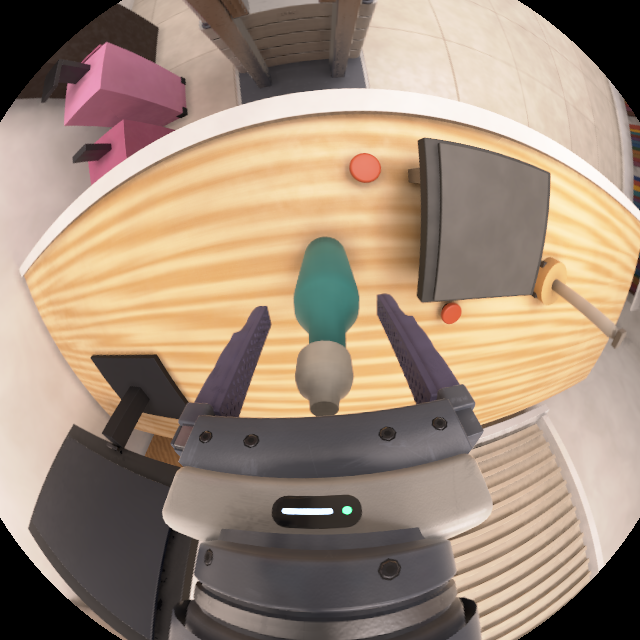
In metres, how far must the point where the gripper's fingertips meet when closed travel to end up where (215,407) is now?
0.107

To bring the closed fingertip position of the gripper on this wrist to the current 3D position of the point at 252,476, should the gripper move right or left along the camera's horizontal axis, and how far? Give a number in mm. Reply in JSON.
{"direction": "left", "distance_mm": 19}

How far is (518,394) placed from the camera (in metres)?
0.583

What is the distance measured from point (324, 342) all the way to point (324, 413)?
38mm

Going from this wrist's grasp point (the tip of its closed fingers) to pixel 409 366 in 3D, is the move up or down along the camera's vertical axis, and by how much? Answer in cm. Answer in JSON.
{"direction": "down", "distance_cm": 2.9}

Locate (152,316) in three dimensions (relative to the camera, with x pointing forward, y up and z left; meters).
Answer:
(0.416, 0.008, 0.379)

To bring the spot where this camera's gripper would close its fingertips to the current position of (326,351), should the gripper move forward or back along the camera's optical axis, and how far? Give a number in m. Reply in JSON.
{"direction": "back", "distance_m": 0.053}

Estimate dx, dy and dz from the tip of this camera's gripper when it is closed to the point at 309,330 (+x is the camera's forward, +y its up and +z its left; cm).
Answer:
(0.6, -1.6, 1.0)

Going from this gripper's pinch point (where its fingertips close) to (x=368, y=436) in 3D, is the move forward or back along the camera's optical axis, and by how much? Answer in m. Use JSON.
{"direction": "back", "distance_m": 0.115}

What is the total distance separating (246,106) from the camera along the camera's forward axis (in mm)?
206

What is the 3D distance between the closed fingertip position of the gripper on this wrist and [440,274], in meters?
0.166

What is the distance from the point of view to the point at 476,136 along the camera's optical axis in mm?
219

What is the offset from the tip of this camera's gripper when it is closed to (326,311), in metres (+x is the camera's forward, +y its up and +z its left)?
(0.007, -0.001, -0.003)

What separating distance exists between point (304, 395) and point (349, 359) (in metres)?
0.031

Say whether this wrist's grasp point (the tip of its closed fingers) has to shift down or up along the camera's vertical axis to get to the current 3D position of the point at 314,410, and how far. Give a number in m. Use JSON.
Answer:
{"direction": "down", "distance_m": 0.051}

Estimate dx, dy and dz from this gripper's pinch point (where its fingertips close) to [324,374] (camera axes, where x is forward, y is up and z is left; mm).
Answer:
(-61, -34, 0)

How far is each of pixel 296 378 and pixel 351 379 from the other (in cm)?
2.9

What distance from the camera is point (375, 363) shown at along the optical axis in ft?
1.555

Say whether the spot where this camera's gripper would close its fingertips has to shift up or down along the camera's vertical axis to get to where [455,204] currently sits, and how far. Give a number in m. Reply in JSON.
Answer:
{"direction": "up", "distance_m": 0.118}

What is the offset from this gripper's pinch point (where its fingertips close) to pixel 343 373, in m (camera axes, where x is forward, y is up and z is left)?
(-0.059, -0.034, -0.010)
